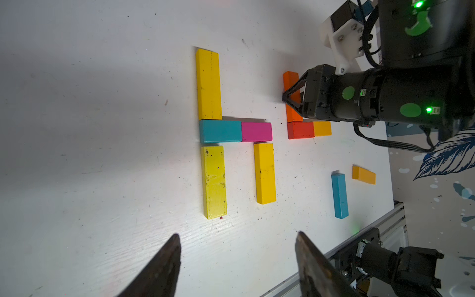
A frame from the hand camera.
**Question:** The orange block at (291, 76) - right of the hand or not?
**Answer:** yes

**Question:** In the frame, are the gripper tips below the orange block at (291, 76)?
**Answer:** yes

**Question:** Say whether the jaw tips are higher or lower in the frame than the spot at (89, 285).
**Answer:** higher

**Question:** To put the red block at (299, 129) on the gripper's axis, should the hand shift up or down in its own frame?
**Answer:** down

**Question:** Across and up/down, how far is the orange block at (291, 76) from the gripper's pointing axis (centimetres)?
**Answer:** right by 10.1cm and up by 5.6cm

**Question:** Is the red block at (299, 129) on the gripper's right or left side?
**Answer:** right

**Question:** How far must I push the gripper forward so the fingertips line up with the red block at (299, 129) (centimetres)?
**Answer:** 22.8cm

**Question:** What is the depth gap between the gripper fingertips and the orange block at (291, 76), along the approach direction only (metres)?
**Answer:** 0.268m

